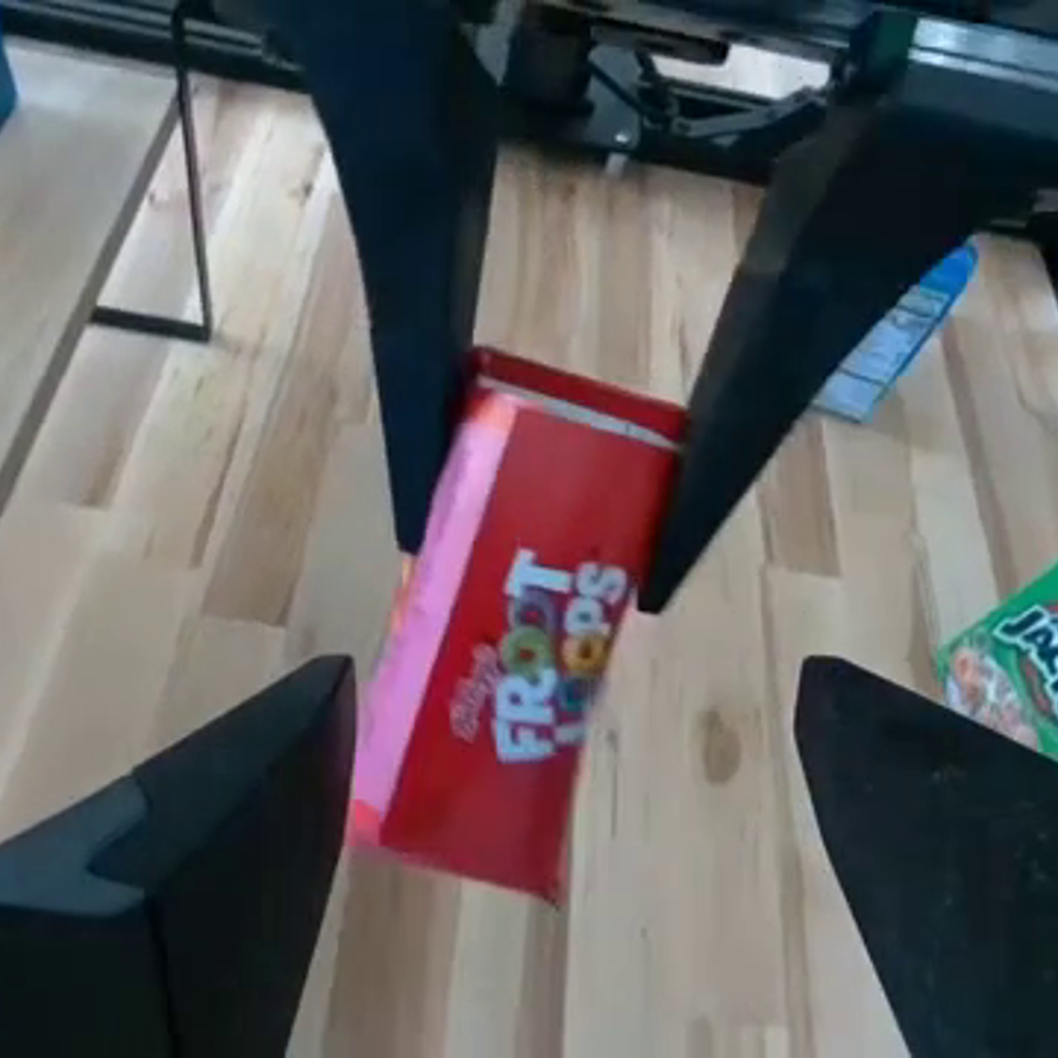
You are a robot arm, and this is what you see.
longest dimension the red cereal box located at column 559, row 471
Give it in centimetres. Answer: 7.0 cm
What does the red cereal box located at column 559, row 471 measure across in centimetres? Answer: 2.9 cm
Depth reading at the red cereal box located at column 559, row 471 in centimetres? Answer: 12.7 cm
